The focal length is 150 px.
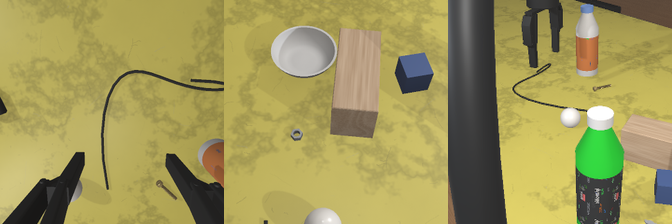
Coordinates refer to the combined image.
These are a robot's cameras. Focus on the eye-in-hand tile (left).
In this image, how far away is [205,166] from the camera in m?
0.23

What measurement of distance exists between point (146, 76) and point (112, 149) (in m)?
0.13

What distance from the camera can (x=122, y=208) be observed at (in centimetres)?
28.9

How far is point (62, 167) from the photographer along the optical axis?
0.923 ft

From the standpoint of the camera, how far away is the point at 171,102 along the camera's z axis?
244 millimetres

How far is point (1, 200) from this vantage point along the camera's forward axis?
12.04 inches

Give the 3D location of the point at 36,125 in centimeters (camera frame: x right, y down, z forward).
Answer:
(-13.0, 2.4, 26.9)

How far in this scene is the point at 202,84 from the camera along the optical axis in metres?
0.23

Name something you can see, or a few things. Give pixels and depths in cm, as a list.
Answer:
- bolt [160,184]: 26.1 cm

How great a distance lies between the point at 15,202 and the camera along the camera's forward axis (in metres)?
0.30

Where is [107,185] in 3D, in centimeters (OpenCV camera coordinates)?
(-0.8, 13.2, 27.7)

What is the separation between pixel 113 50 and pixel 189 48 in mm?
114

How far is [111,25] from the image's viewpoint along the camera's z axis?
0.749 ft

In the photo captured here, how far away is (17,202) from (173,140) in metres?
0.32

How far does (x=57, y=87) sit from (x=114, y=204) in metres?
0.24
